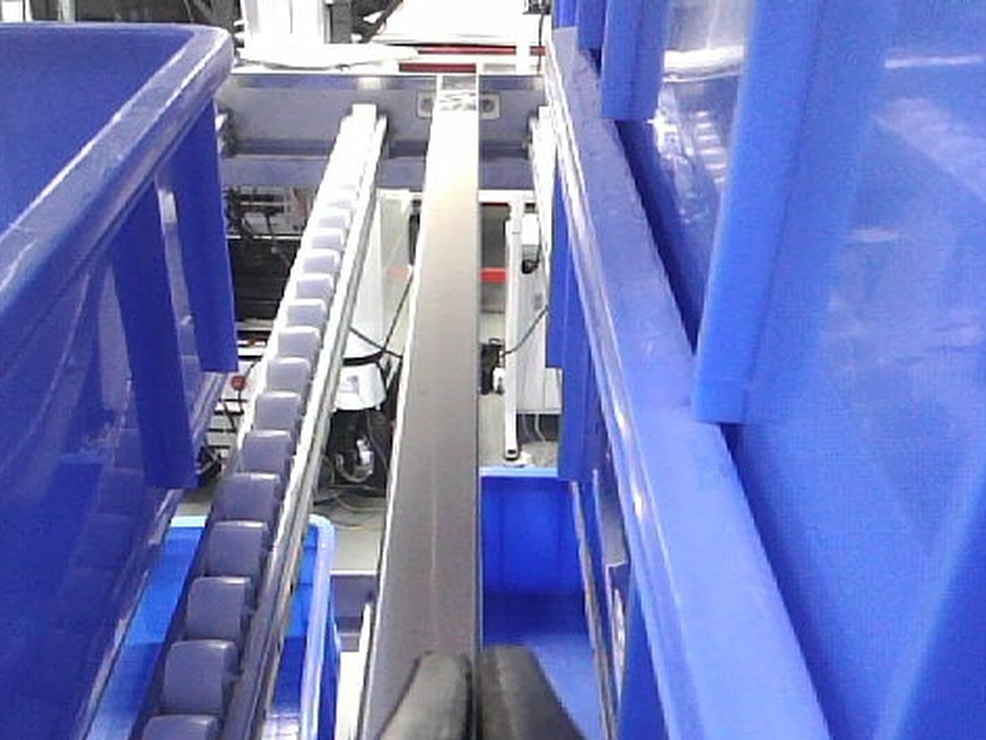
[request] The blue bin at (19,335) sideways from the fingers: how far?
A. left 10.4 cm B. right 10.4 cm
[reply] A. left 10.4 cm
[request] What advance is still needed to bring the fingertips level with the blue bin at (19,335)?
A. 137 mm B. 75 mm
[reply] A. 137 mm
